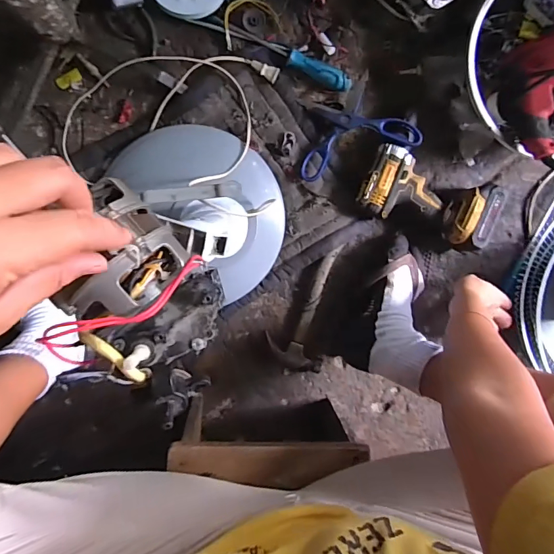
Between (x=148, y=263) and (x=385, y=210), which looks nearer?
(x=148, y=263)

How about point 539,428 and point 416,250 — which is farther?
point 416,250

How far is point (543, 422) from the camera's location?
0.341 meters

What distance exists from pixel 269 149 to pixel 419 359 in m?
0.393

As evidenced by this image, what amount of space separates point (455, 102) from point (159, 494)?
2.226 ft

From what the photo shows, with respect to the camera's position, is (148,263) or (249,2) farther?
(249,2)

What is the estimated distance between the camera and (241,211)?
608 millimetres

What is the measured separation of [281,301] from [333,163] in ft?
0.829

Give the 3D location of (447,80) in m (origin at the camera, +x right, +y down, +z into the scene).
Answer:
(0.284, -0.329, 0.633)

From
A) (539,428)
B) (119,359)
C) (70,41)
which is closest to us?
(119,359)

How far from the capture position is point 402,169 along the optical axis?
637 millimetres

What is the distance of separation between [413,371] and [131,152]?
0.536m

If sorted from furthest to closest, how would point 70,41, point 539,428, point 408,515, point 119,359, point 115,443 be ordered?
point 115,443 → point 70,41 → point 408,515 → point 539,428 → point 119,359

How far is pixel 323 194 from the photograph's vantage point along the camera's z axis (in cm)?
66.4

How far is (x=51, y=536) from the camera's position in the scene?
34.7 centimetres

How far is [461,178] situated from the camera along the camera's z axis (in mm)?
697

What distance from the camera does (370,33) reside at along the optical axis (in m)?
0.637

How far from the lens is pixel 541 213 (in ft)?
2.333

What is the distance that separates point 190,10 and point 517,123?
20.95 inches

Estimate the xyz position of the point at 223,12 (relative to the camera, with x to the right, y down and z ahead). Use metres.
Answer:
(-0.083, -0.418, 0.595)

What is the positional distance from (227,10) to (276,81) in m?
0.133

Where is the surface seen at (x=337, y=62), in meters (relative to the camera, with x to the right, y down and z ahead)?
(0.104, -0.367, 0.648)

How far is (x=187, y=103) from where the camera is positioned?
622mm
